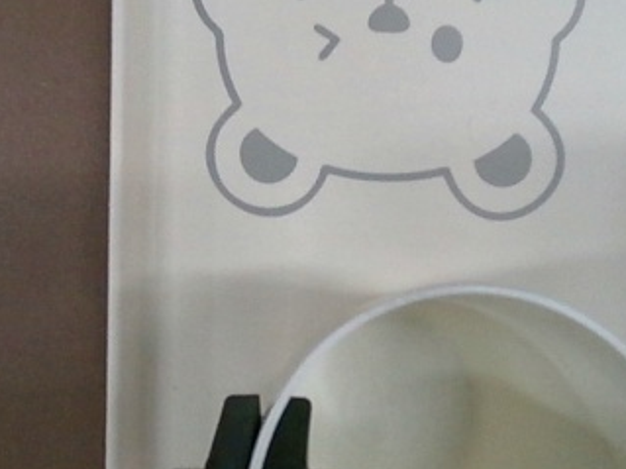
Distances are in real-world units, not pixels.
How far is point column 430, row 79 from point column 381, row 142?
It comes to 21 mm.
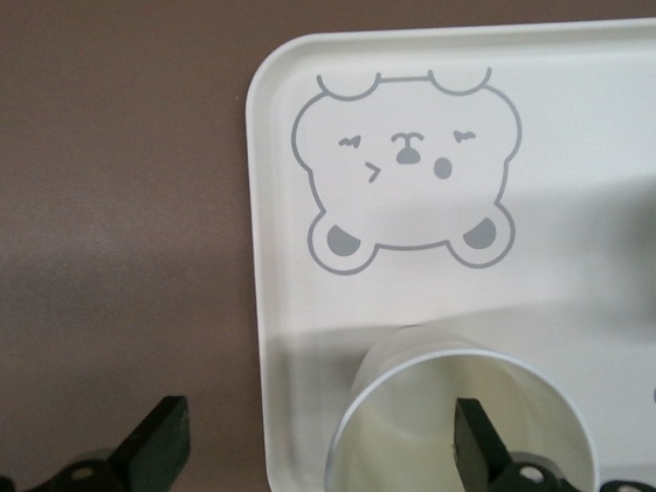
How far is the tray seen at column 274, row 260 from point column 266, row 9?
It comes to 115 mm.
